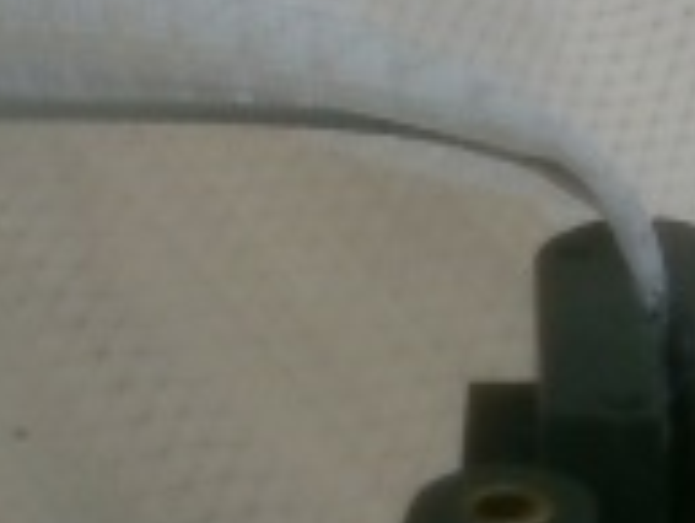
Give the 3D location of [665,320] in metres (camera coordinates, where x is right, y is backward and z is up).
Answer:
(0.026, -0.094, -0.005)

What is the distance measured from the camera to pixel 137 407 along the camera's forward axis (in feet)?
0.662

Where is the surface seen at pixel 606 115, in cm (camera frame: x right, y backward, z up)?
(5.6, -24.5, 3.1)

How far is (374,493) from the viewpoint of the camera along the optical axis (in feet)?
0.655

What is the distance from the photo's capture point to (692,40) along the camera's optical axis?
0.258 metres

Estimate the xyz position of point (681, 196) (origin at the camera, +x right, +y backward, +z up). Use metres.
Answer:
(0.070, -0.237, 0.014)

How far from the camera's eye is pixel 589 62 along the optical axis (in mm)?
250

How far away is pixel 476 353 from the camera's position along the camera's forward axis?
8.46 inches

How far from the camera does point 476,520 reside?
7.3 centimetres

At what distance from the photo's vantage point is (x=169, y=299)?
212 millimetres

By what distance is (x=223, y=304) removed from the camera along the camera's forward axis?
0.213 metres

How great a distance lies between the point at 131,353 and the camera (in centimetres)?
20.6
